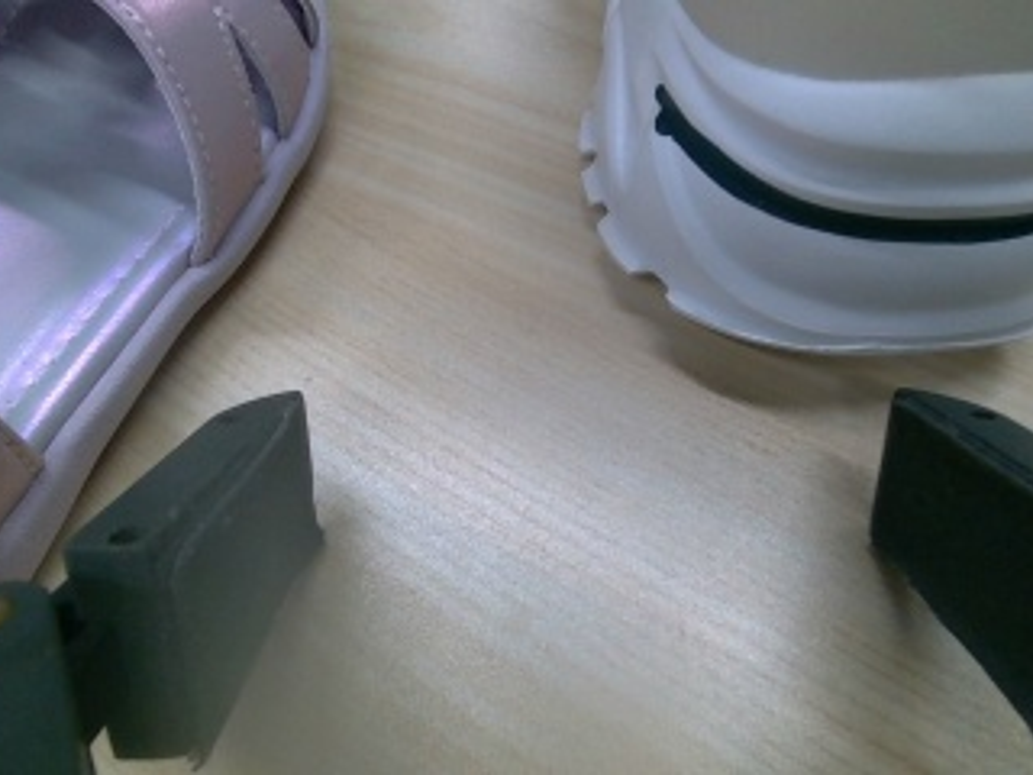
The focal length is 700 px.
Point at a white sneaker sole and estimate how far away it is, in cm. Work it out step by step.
Location: (882, 179)
Edges: (835, 347), (867, 81)
Size in the image = sqrt((867 - 835)^2 + (347 - 81)^2) = 268 px
True size ≈ 3.6 cm
Depth = focal length * true size / size in the image = 700 * 3.6 / 268 = 9.4 cm
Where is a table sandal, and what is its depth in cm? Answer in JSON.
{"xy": [43, 243], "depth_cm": 11.3}
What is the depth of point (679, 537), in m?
0.102
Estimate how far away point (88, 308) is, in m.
0.106
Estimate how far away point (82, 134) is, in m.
0.124
